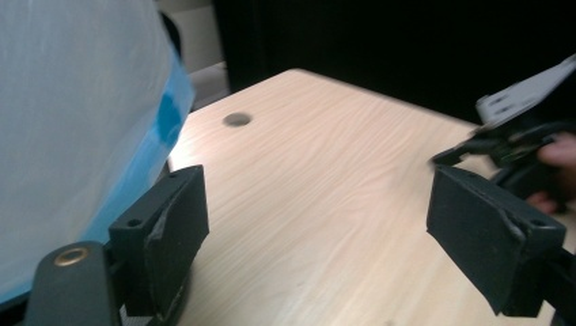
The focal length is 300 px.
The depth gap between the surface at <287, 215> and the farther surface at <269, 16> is 46.9 inches.
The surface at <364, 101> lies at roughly 23.1 inches from the camera.
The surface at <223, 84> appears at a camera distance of 74.1 inches.
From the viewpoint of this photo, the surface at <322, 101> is 23.1 inches away.
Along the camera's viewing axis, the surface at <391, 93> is 52.4 inches out.
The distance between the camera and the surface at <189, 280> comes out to 11.5 inches.
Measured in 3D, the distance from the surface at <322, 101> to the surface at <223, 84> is 56.4 inches.
